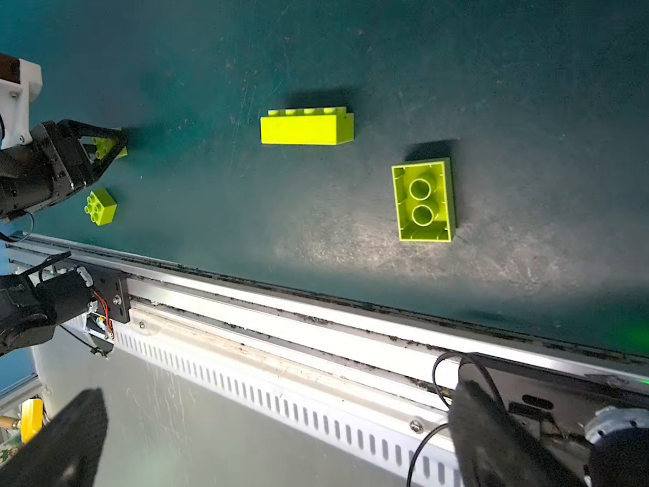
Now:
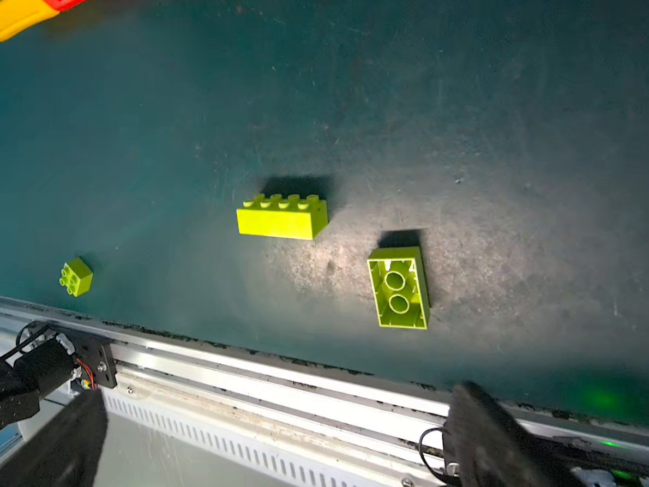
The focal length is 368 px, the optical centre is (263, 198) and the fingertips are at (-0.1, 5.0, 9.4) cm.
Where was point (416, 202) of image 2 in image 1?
[450, 109]
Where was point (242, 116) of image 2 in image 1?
[275, 28]
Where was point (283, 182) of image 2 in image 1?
[311, 96]
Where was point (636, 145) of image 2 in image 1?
out of view
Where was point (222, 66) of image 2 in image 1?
out of view
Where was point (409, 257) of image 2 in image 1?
[438, 163]
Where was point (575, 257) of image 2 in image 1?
[624, 165]
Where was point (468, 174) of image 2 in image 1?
[510, 74]
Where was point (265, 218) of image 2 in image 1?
[289, 125]
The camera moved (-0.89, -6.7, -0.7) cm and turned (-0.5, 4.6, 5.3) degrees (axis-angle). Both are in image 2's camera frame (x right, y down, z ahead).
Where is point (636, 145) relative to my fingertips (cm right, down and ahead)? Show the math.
In image 1: out of view, so can't triangulate
Depth ≈ 18.8 cm
Right of the camera ≈ 19.1 cm
Down from the camera ≈ -2.5 cm
Offset = (right, down, depth) − fingertips = (19.1, -2.5, 18.8) − (-0.1, 5.0, 9.4) = (19.2, -7.5, 9.4) cm
Between the fingers? no
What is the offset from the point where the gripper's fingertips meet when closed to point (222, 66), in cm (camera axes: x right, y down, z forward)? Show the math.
In image 1: out of view, so can't triangulate
Depth ≈ 30.0 cm
Right of the camera ≈ -3.4 cm
Down from the camera ≈ -10.1 cm
Offset = (right, down, depth) − fingertips = (-3.4, -10.1, 30.0) − (-0.1, 5.0, 9.4) = (-3.3, -15.1, 20.6) cm
Between the fingers? no
